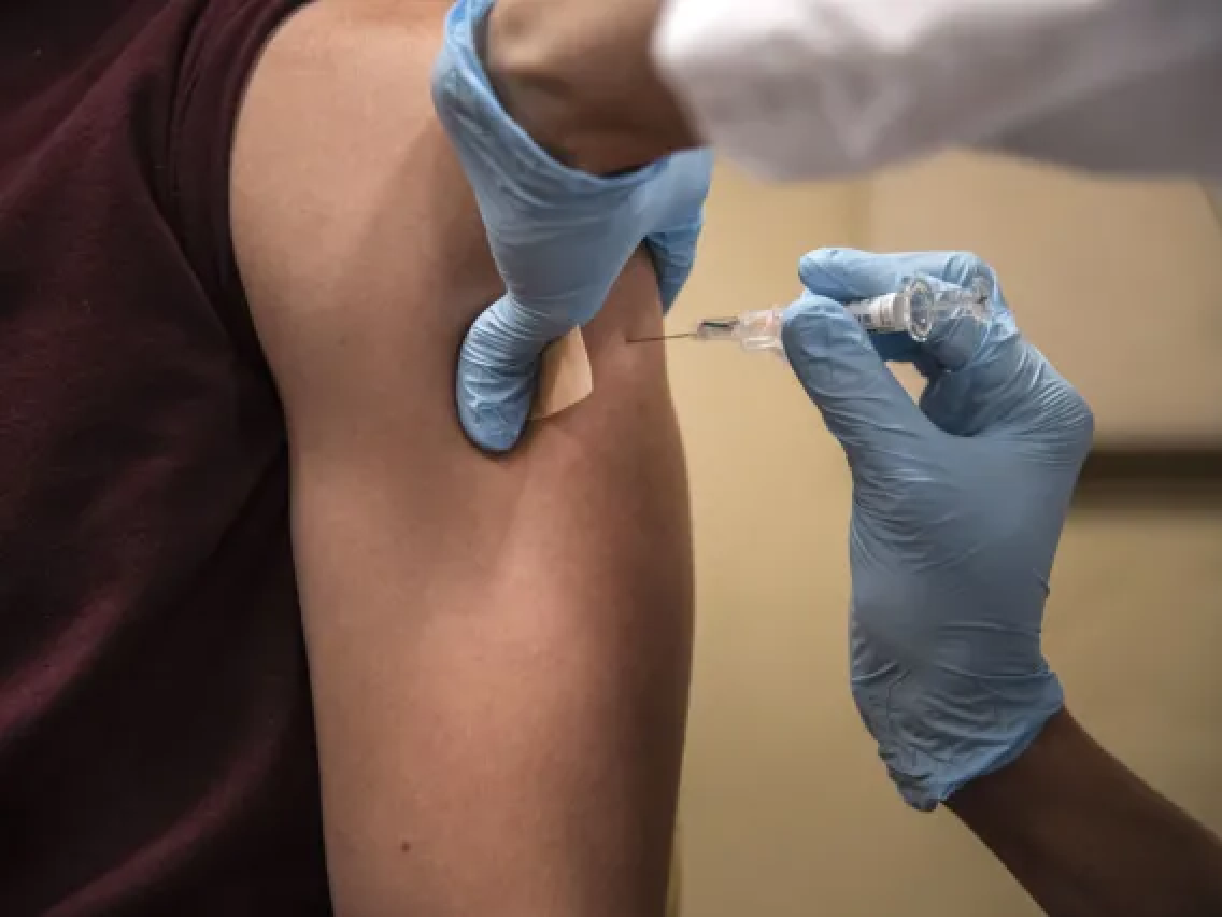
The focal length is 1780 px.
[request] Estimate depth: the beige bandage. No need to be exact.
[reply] 23 inches.
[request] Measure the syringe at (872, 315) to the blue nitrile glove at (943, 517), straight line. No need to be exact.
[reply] 3 inches.
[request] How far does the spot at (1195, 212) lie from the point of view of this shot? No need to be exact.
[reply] 31 inches.
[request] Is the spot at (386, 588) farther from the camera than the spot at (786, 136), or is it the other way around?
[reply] The spot at (386, 588).
